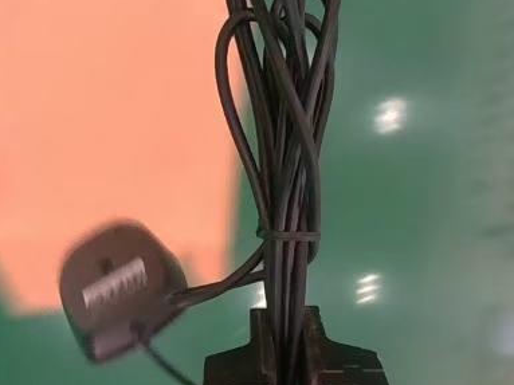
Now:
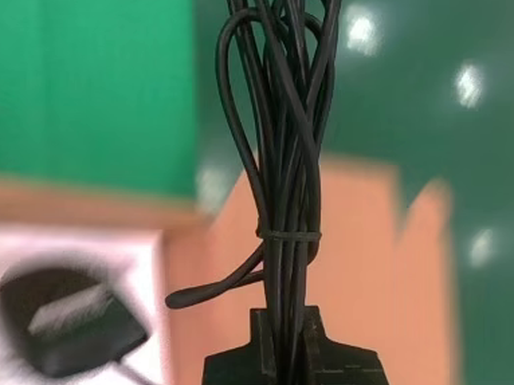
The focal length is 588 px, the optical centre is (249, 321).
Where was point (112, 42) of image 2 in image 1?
out of view
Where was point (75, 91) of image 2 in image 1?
out of view
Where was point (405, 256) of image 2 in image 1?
out of view
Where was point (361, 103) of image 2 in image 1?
out of view
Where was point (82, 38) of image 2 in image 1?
out of view
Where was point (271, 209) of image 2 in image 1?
on the gripper
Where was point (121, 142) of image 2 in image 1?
out of view
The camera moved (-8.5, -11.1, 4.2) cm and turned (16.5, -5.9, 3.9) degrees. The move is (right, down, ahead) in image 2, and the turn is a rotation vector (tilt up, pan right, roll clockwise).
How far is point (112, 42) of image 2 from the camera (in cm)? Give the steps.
In image 1: out of view, so can't triangulate
Estimated depth: about 39.0 cm
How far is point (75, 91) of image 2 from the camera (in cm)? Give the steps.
In image 1: out of view, so can't triangulate
Estimated depth: about 36.9 cm
